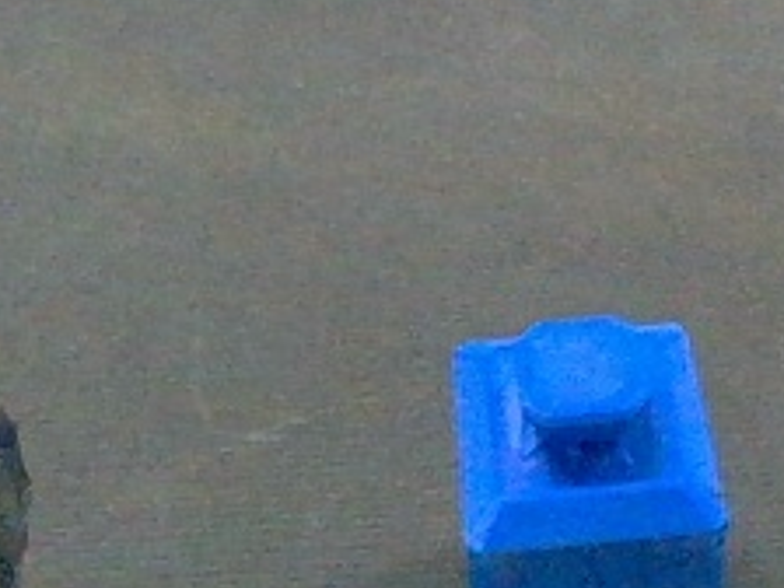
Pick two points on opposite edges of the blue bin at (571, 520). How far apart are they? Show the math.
Physical span ≈ 4.3 cm
Endpoints: (468, 530), (722, 507)
Span in the image = √((722 - 468)² + (530 - 507)²) = 255 px
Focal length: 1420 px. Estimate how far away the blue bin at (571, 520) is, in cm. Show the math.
Distance = focal length × physical span / span in the image = 1420 × 4.3 / 255 = 23.9 cm
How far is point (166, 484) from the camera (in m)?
0.333
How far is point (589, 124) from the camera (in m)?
0.418
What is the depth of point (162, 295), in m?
0.378
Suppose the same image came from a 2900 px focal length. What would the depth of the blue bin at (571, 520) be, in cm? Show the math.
Distance = focal length × physical span / span in the image = 2900 × 4.3 / 255 = 48.9 cm
